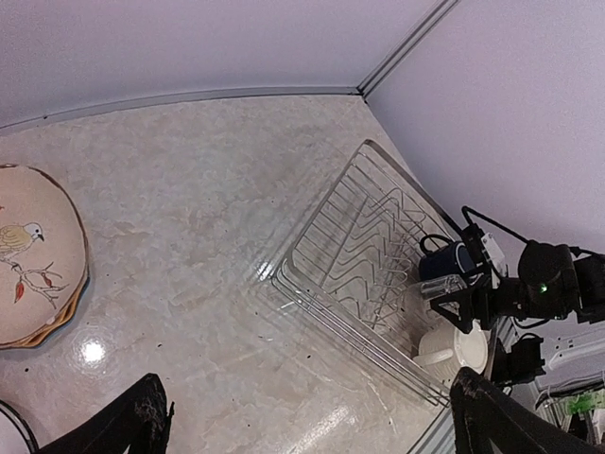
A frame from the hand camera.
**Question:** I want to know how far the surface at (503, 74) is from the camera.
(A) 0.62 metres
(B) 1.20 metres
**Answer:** (A) 0.62 metres

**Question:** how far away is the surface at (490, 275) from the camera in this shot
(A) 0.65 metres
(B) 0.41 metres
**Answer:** (B) 0.41 metres

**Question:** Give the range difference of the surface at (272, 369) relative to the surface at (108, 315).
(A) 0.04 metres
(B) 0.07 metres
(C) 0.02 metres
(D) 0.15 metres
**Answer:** (B) 0.07 metres

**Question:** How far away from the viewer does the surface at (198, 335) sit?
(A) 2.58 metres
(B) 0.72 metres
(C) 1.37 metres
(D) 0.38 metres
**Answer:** (D) 0.38 metres

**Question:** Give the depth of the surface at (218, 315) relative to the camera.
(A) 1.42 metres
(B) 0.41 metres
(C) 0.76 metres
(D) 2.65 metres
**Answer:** (B) 0.41 metres

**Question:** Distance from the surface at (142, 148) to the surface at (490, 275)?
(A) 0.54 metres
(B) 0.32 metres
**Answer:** (A) 0.54 metres

